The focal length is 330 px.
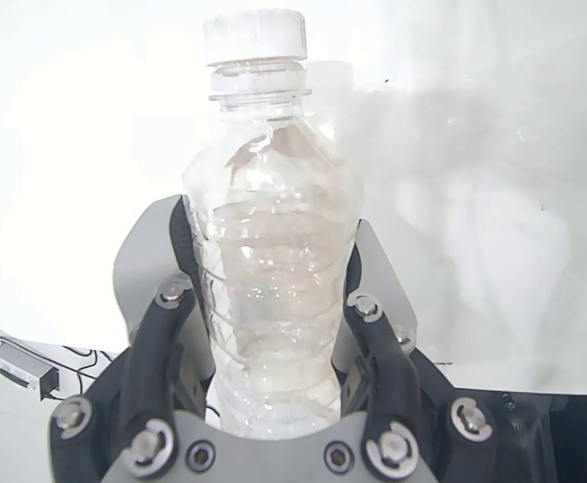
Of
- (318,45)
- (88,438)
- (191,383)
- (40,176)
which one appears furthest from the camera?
(40,176)

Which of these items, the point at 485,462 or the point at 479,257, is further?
the point at 479,257

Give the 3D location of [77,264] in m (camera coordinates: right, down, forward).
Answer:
(-0.154, 0.017, 0.219)

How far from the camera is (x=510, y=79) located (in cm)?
14.2

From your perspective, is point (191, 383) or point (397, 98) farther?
point (397, 98)

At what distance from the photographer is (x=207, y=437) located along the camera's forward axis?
62 mm

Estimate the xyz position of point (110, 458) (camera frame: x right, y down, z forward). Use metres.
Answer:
(-0.039, 0.046, 0.066)

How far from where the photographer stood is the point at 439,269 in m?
0.18

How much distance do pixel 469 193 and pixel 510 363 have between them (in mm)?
107

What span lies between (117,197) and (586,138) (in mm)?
251

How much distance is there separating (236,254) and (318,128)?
97mm

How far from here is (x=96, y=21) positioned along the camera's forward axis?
0.16 m

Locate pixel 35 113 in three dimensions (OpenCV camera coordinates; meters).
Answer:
(-0.160, -0.079, 0.182)

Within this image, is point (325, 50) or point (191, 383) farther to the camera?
point (325, 50)

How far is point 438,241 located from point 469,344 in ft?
0.22

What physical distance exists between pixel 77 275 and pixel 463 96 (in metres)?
0.26

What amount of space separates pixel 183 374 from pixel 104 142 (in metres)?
0.16

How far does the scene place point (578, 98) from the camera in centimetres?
14.1

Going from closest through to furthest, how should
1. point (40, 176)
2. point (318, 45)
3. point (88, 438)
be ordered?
point (88, 438) → point (318, 45) → point (40, 176)

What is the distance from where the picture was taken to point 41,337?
251 mm

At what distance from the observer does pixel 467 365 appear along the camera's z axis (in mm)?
200

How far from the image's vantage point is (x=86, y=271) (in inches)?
8.67

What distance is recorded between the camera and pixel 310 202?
3.73 inches
